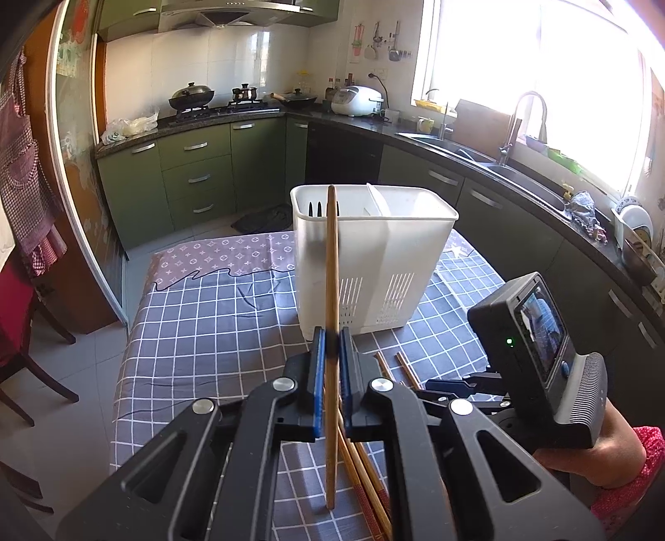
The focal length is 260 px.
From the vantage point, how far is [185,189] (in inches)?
55.00

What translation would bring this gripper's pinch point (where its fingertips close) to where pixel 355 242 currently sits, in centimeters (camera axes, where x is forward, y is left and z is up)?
(6.7, -1.9, 5.8)

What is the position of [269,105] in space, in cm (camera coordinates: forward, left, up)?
(155.8, 45.0, 122.6)

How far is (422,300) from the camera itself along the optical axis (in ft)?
1.14

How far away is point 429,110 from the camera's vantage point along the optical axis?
1.25m

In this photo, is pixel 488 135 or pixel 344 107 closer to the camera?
pixel 488 135

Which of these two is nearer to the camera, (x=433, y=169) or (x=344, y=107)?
(x=433, y=169)

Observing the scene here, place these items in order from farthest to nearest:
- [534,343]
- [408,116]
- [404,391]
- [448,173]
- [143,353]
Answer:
[408,116] → [448,173] → [143,353] → [534,343] → [404,391]

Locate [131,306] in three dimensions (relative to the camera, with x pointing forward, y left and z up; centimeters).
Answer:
(110.5, 111.1, -19.1)

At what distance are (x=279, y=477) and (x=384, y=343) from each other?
0.19 m

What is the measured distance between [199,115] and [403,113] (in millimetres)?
1360

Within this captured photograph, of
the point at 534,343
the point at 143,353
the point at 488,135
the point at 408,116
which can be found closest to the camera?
the point at 534,343

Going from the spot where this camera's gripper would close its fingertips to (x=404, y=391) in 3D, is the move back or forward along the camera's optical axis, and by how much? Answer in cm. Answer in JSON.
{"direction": "back", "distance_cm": 5.5}

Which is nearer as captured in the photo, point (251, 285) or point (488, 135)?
point (251, 285)

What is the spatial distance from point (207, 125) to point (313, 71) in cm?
112.6

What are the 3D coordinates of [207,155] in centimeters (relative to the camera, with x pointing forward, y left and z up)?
(134.6, 76.9, 73.4)

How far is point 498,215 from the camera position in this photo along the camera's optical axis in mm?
702

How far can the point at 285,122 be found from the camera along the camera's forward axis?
1.52 m

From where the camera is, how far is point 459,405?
6.6 cm

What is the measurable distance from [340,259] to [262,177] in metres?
1.71

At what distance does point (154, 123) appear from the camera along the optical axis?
46.08 inches

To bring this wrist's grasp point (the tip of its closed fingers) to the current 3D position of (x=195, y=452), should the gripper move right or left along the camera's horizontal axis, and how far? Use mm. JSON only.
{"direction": "left", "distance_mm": 35}

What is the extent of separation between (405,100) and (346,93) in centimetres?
38.8

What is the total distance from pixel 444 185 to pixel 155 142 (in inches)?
59.62

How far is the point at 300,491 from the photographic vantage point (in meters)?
0.16

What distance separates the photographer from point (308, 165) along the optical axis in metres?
1.52

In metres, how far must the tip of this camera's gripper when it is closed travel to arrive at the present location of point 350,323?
0.14
